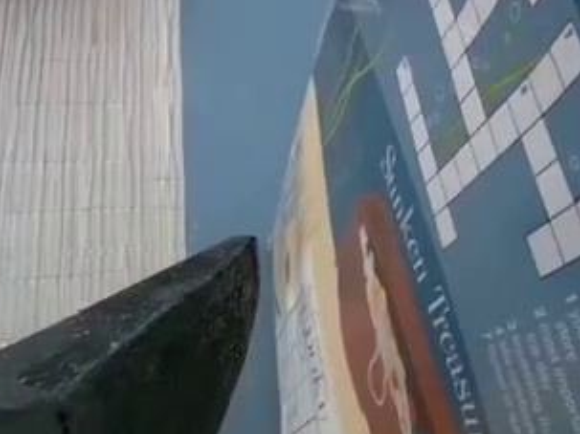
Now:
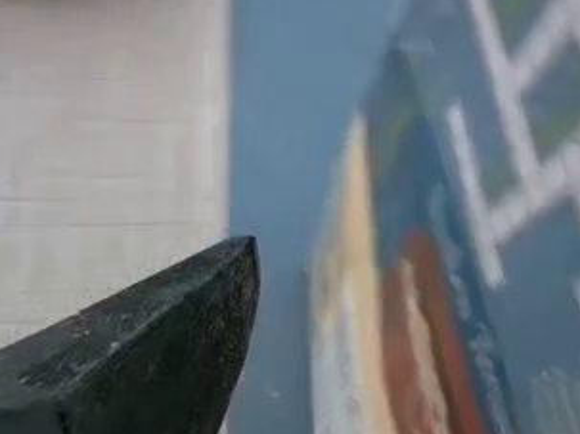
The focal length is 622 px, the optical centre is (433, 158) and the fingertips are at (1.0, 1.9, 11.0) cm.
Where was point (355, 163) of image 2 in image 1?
[309, 131]
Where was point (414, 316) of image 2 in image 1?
[371, 282]
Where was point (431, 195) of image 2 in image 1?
[383, 158]
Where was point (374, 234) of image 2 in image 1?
[330, 202]
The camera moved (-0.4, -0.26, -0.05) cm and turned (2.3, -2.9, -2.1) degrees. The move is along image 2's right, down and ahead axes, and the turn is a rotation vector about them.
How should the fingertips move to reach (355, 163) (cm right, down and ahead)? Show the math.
Match in image 1: (309, 131)
Lens distortion: small
Corrected for the turn = (309, 131) rotated by (-2.3, 2.9, 2.1) degrees = (342, 152)
Parallax in x = 342 - 355 = -13 px
Pixels from centre = 342 - 433 = -91 px
Depth = (focal length × move right - pixels from centre × move ahead) / parallax = (622 × (-0.4) - (-91) × (-0.05)) / (-13) = (-248.8 - 4.55) / (-13) = -253.35 / (-13) = 19.5 cm
Right of the camera = (x - centre x) × depth / focal length = (355 - 433) × 19.5 / 622 = -2.4 cm
Down from the camera = (y - centre y) × depth / focal length = (163 - 158) × 19.5 / 622 = 0.2 cm
Offset = (right, down, depth) - fingertips = (-2.4, 0.2, 19.5) - (1.0, 1.9, 11.0) = (-3.4, -1.7, 8.5) cm
Between the fingers? no
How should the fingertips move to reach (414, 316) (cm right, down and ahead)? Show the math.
Match in image 1: (371, 282)
Lens distortion: small
Corrected for the turn = (371, 282) rotated by (-2.3, 2.9, 2.1) degrees = (397, 306)
Parallax in x = 397 - 414 = -17 px
Pixels from centre = 397 - 433 = -36 px
Depth = (focal length × move right - pixels from centre × move ahead) / parallax = (622 × (-0.4) - (-36) × (-0.05)) / (-17) = (-248.8 - 1.8) / (-17) = -250.6 / (-17) = 14.7 cm
Right of the camera = (x - centre x) × depth / focal length = (414 - 433) × 14.7 / 622 = -0.4 cm
Down from the camera = (y - centre y) × depth / focal length = (316 - 158) × 14.7 / 622 = 3.7 cm
Offset = (right, down, depth) - fingertips = (-0.4, 3.7, 14.7) - (1.0, 1.9, 11.0) = (-1.4, 1.8, 3.7) cm
Between the fingers? no
